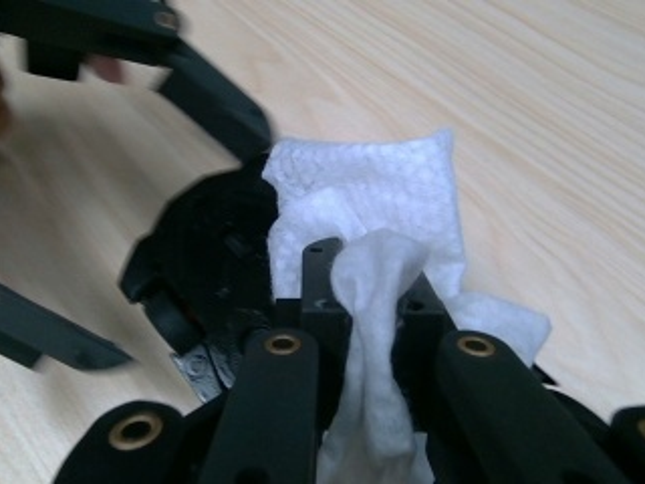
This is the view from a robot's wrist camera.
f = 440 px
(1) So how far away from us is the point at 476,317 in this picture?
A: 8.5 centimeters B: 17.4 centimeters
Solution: A: 8.5 centimeters
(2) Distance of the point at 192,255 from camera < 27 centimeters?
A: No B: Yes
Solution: B: Yes
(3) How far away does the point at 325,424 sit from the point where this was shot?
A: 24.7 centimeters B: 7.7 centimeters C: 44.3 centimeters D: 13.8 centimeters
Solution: B: 7.7 centimeters
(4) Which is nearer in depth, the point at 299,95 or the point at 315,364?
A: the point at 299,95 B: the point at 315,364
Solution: B: the point at 315,364
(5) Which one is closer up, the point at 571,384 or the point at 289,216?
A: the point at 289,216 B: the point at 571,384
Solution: A: the point at 289,216
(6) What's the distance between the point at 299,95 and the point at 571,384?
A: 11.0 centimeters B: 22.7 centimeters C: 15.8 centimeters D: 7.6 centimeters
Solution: C: 15.8 centimeters
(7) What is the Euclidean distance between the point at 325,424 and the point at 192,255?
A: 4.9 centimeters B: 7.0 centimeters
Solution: B: 7.0 centimeters
